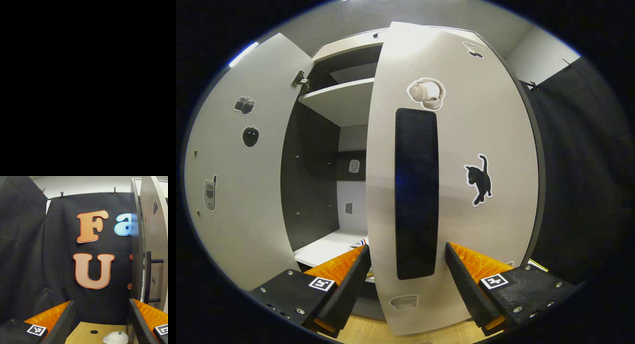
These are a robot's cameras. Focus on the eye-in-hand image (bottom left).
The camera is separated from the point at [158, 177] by 121cm.
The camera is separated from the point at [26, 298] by 66cm.
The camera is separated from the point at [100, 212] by 88cm.
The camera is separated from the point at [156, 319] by 8cm.
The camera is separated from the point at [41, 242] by 91cm.
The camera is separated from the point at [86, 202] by 93cm.
